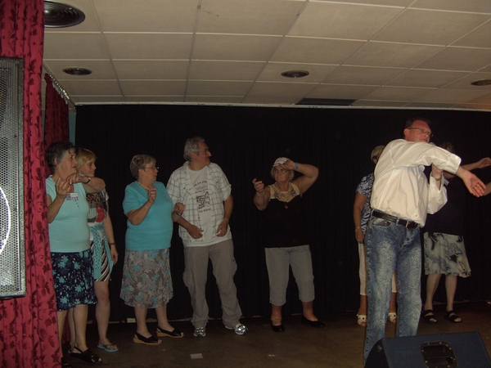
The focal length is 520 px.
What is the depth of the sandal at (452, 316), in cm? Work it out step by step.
Edge pixels: (445, 312), (461, 321)
True span ≈ 16.9 cm
Span in the image = √((461 - 445)² + (321 - 312)²) = 18 px
Depth = focal length · true span / span in the image = 520 · 16.9 / 18 = 488.2 cm
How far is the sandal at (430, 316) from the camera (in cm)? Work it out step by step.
Edge pixels: (422, 316), (435, 316)
True span ≈ 12.4 cm
Span in the image = 435 - 422 = 13 px
Depth = focal length · true span / span in the image = 520 · 12.4 / 13 = 496.0 cm
